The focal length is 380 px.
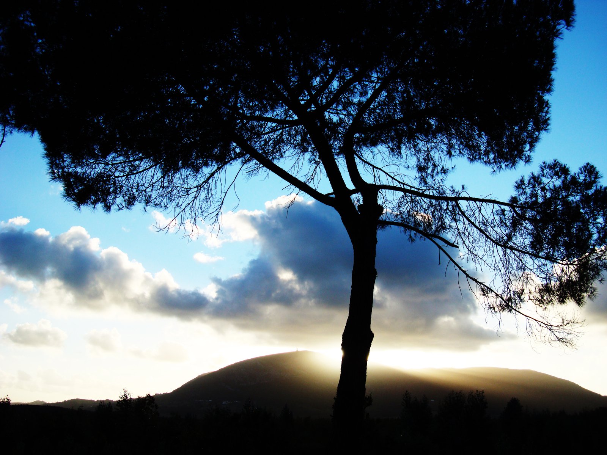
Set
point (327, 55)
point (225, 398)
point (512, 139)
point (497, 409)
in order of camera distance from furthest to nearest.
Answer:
point (225, 398) → point (497, 409) → point (512, 139) → point (327, 55)

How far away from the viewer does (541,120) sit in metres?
5.73

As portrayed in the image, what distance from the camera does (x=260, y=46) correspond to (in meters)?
4.84

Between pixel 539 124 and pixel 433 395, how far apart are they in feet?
256

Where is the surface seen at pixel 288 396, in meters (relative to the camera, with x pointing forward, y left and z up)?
(74.56, 2.84, -32.89)

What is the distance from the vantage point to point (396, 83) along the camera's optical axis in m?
5.38

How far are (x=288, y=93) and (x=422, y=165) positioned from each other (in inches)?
122

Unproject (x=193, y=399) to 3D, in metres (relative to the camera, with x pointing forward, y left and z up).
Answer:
(71.88, 20.56, -32.13)

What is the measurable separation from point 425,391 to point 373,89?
263ft

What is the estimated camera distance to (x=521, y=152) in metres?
6.05

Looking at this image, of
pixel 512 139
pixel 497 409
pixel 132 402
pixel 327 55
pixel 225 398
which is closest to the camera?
pixel 327 55

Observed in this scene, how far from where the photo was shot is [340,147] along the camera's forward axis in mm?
6543

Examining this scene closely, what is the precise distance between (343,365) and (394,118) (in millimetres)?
3607

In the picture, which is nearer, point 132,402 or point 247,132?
point 247,132

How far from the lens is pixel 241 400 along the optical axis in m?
73.7

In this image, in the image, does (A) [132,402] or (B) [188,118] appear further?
(A) [132,402]

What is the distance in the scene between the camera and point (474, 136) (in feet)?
19.8

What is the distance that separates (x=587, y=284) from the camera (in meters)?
5.49

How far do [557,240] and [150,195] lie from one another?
19.9ft

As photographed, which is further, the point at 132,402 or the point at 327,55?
the point at 132,402

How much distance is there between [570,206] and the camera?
17.4ft

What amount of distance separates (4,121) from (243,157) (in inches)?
129

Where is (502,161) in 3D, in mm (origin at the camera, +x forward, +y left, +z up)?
(6160, -3186, 1056)
